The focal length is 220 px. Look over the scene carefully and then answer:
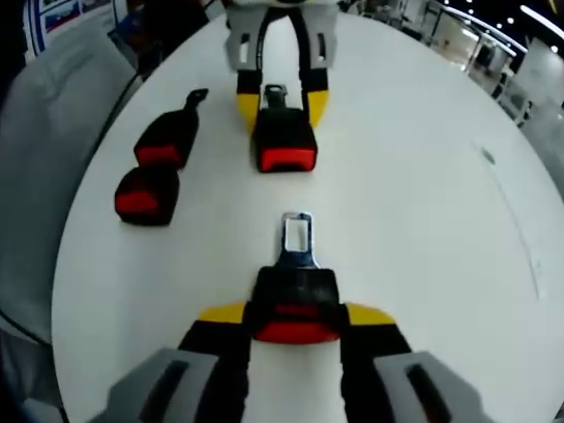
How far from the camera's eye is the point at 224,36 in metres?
0.447

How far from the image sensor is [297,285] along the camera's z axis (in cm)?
11.7

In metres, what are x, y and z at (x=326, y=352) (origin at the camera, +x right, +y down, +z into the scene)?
(0.028, 0.092, 0.120)

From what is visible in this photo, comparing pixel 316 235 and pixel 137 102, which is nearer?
pixel 316 235

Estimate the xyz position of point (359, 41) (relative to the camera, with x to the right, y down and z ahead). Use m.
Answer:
(0.236, -0.526, 0.496)

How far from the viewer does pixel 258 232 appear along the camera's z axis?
16.2 centimetres

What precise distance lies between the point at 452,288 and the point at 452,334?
4.3cm

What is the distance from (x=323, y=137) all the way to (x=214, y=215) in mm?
138

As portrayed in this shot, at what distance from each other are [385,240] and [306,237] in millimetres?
66

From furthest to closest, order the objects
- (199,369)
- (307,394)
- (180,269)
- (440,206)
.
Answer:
(440,206) → (180,269) → (307,394) → (199,369)

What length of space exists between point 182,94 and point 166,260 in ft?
0.804

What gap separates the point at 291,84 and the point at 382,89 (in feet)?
0.532

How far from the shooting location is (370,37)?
56.9 centimetres

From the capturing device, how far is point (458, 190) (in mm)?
199

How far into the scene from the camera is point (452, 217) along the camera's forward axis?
0.179 metres

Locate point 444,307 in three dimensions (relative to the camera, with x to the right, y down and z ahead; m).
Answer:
(0.135, 0.081, 0.132)

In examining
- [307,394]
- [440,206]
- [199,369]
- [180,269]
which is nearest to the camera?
[199,369]

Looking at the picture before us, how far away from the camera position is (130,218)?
145 mm

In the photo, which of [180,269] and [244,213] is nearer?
[180,269]

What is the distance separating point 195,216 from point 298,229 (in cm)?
8.2

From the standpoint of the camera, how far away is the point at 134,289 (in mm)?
131

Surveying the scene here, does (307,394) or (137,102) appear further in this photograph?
(137,102)

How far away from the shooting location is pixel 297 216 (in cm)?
16.8
